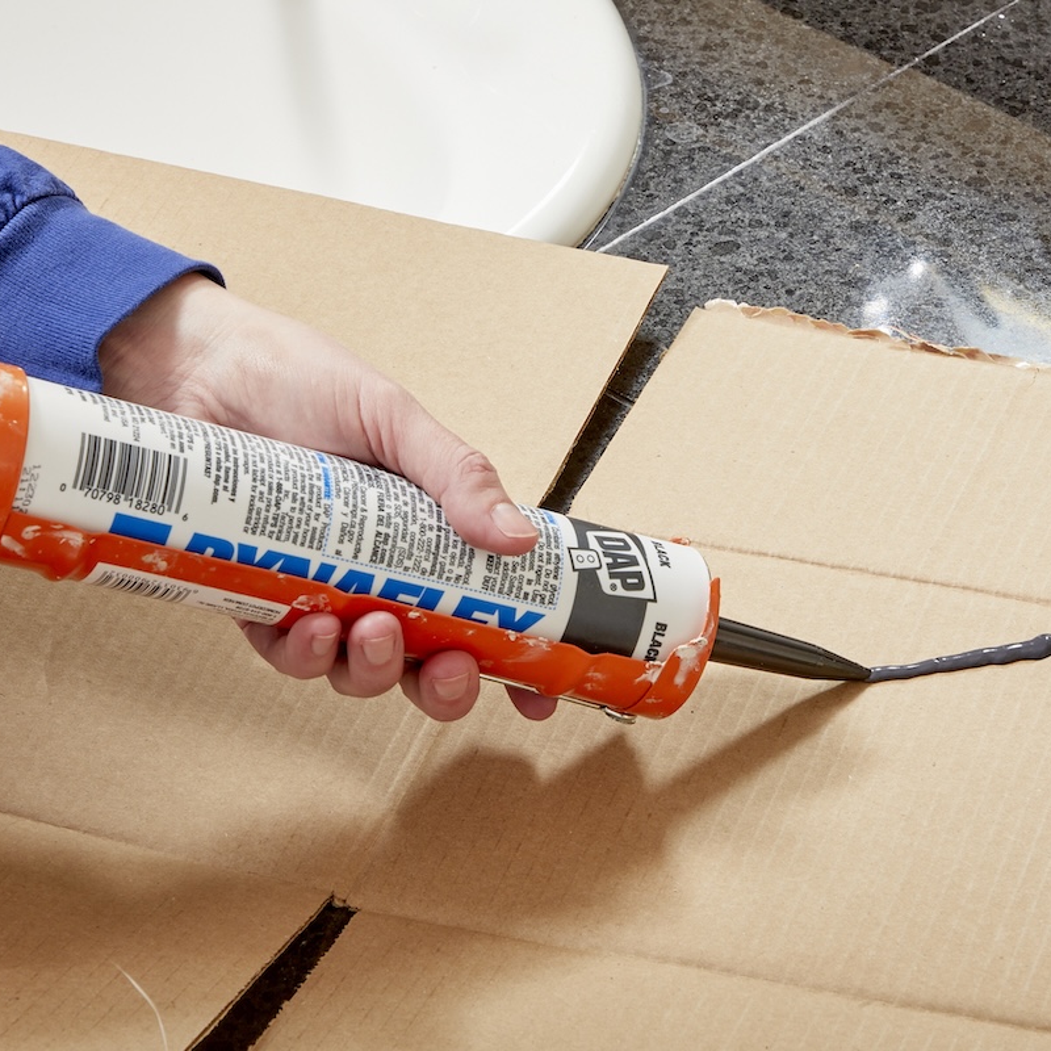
Q: Check whether the caulk tube at [354, 543] lies at a greater depth than the spot at pixel [946, 393].
A: No
Q: Please tell me the depth of the spot at pixel [946, 536] as seen from the camera.
A: About 29.0 inches
Q: How much distance lies between the caulk tube at [354, 543] and the spot at pixel [946, 536], point to point?
A: About 9.0 inches
Q: Distance of the spot at pixel [746, 417] from the lens?
A: About 30.4 inches
Q: At what distance from the camera does the spot at pixel [210, 685] appear?
A: About 28.1 inches
Q: What distance separates the spot at pixel [946, 393] from the spot at pixel [746, 417]?
A: About 2.9 inches
